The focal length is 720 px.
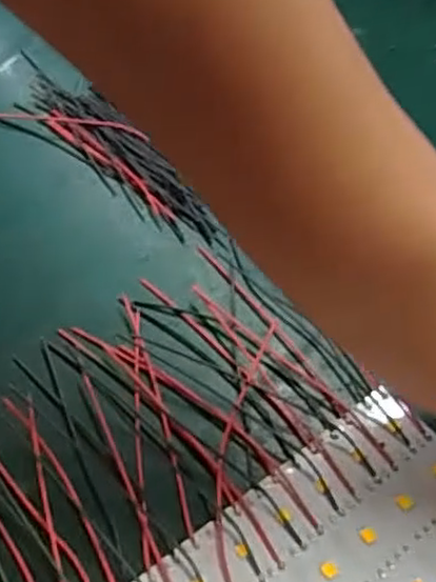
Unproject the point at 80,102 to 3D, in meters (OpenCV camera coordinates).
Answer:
(-0.084, -0.116, 0.429)

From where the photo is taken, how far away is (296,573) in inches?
10.32

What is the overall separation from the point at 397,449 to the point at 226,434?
6.7cm

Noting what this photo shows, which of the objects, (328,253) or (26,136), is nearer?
(328,253)

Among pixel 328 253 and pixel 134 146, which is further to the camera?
pixel 134 146

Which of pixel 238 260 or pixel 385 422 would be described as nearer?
pixel 385 422

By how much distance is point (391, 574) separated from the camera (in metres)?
0.262

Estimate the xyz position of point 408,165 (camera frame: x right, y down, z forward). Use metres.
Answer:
(0.048, -0.032, 0.180)

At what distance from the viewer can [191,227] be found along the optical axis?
0.368 m

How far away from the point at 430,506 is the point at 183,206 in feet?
0.604

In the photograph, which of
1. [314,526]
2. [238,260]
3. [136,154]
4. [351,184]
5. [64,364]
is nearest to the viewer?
[351,184]

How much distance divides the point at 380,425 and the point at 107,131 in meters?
0.225

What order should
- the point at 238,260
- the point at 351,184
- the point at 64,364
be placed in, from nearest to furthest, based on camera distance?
the point at 351,184 → the point at 64,364 → the point at 238,260

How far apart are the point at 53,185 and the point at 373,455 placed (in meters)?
0.223

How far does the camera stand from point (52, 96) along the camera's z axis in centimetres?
44.1

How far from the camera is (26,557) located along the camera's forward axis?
268 mm

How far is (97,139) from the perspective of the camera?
1.340 ft

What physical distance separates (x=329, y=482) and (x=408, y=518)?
0.031 meters

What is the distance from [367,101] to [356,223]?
3.1 centimetres

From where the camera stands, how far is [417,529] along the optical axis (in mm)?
270

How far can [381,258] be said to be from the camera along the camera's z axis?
0.189 meters

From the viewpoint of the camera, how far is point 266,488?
28.1cm

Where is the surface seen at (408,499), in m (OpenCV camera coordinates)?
(0.070, 0.077, 0.276)
